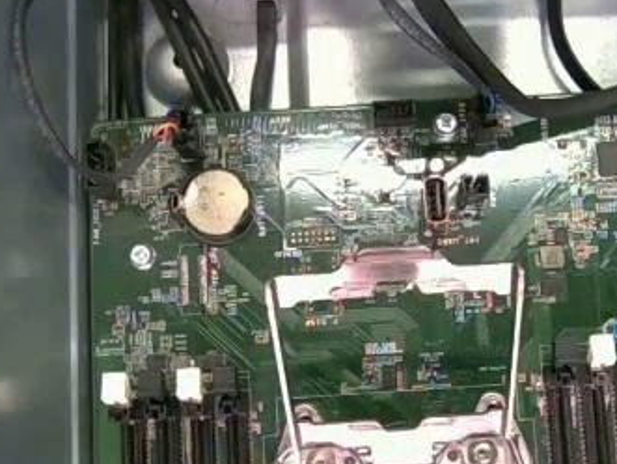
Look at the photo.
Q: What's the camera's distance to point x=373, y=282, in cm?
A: roughly 22.1 centimeters
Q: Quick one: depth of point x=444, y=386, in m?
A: roughly 0.213 meters
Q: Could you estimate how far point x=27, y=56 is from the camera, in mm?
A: roughly 210 millimeters
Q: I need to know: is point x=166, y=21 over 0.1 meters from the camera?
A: yep
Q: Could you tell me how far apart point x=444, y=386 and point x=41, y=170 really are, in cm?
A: roughly 12.8 centimeters
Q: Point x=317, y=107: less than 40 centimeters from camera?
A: yep
